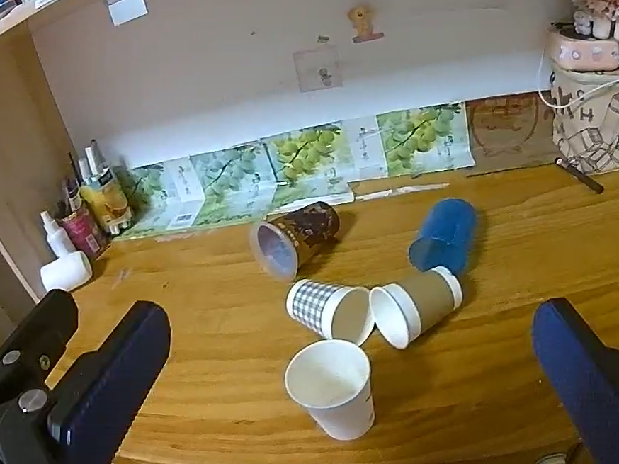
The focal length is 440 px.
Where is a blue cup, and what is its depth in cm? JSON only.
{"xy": [446, 236], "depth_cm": 49.6}
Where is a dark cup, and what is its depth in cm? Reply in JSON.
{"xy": [295, 234], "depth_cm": 55.2}
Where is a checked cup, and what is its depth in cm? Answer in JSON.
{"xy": [329, 309], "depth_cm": 42.8}
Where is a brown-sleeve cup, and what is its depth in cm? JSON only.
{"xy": [418, 304], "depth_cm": 41.9}
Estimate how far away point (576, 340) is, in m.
0.090
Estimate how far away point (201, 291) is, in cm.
58.5
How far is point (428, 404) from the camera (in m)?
0.368
